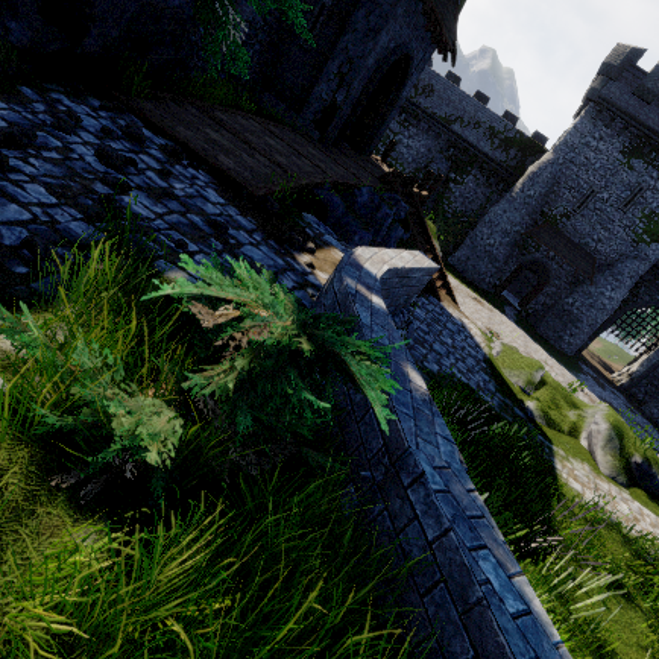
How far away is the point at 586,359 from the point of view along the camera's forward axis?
45517 mm

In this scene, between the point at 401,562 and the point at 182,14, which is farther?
the point at 182,14

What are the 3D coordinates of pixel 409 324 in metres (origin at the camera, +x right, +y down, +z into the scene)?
(1.30, -0.04, 8.31)

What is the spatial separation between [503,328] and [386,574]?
30.5 m

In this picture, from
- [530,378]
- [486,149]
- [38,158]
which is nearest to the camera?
[38,158]

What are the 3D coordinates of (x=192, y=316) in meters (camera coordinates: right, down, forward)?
(-1.13, -0.09, 3.93)

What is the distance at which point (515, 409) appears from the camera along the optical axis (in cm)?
1349

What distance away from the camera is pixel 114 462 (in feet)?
7.64

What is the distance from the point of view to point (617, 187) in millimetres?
37010

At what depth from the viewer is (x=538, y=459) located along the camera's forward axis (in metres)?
11.5

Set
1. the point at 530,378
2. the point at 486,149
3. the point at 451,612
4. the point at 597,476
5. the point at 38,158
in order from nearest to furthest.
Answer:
the point at 451,612, the point at 38,158, the point at 597,476, the point at 530,378, the point at 486,149

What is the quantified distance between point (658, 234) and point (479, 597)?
41.7 metres

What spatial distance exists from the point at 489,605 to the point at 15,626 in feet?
6.53

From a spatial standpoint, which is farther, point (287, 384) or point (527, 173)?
point (527, 173)

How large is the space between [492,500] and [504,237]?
33981mm

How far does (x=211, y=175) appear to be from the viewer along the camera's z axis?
7395 millimetres

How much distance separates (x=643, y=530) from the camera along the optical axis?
36.3 ft

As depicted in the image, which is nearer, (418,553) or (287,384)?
(287,384)

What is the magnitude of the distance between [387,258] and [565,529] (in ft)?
22.2

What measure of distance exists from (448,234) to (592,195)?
35.8ft

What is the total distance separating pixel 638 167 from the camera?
36.4 meters

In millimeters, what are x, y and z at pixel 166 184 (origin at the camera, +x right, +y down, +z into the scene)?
(-2005, -1725, 6033)

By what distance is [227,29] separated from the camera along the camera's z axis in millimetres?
8432
